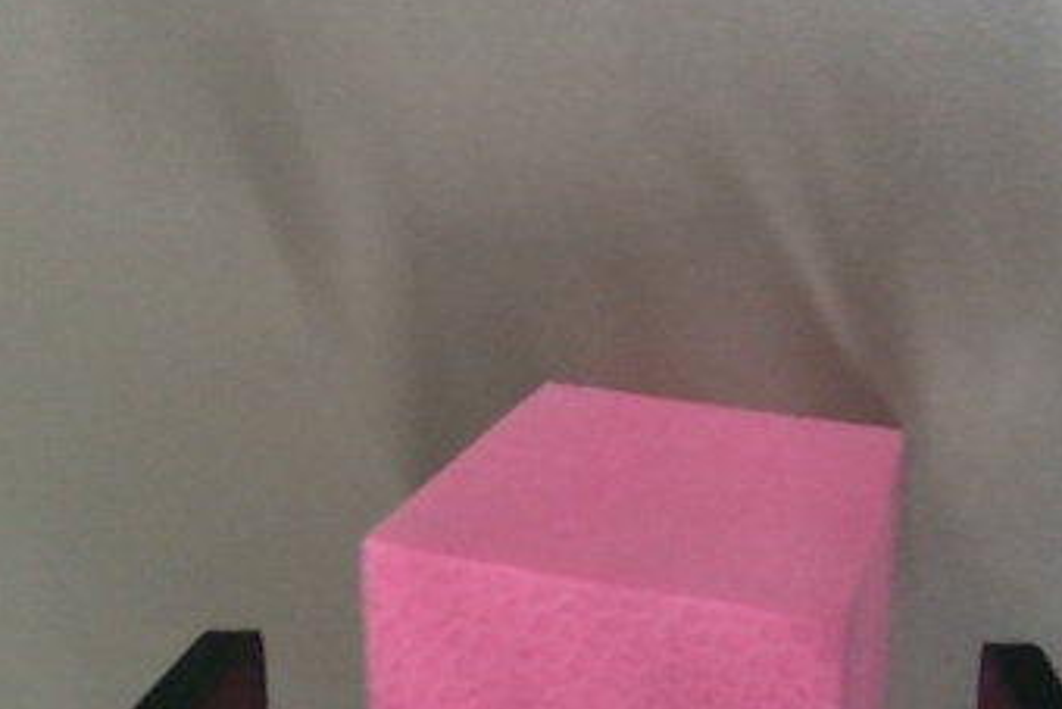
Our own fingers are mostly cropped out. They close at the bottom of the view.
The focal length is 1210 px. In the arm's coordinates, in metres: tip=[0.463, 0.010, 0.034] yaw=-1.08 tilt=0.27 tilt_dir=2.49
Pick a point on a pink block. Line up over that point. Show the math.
Pink block: at (632, 601)
Where the gripper would land: (624, 705)
Offset right in the image ~ 0.006 m
Offset up in the image ~ 0.025 m
Image right, in the arm's axes = (cos(yaw), sin(yaw)) = (cos(-1.08), sin(-1.08)) = (0.471, -0.882)
Image up, in the arm's axes = (-sin(yaw), cos(yaw)) = (0.882, 0.471)
Move = offset right * image right + offset up * image up = 0.006 * (0.471, -0.882) + 0.025 * (0.882, 0.471) = (0.025, 0.006) m
New position = tip + move = (0.463, 0.010) + (0.025, 0.006) = (0.488, 0.016) m
Distance to move = sqrt(0.025**2 + 0.006**2) = 0.026 m
Lined up to begin with (within 0.02 m)? 0.026 >= 0.02, so no
